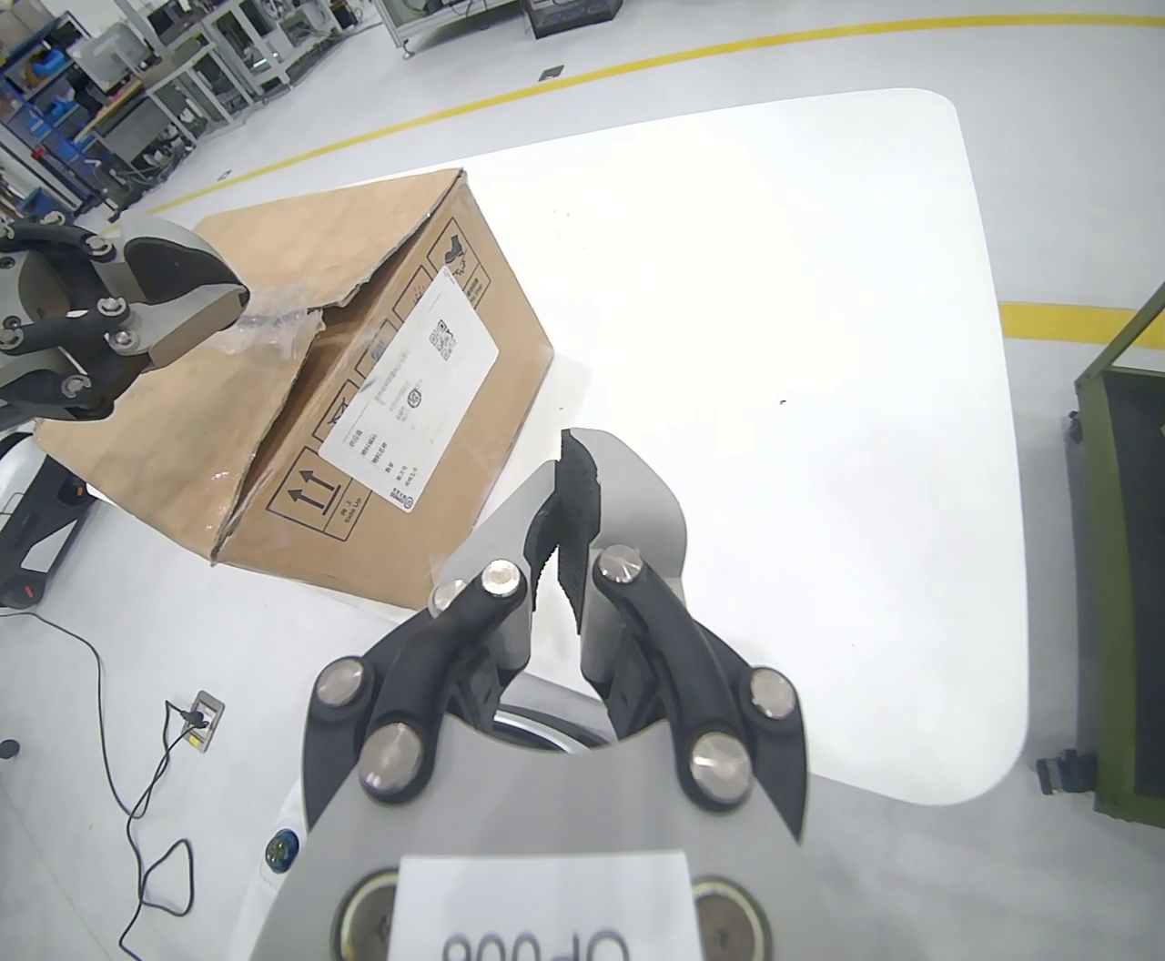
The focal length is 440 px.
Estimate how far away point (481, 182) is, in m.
0.558
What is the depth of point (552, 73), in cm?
210.3
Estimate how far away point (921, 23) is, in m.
1.414
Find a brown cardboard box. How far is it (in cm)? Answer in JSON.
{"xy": [300, 245], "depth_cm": 27.1}
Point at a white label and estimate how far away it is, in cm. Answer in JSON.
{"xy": [410, 384], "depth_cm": 24.7}
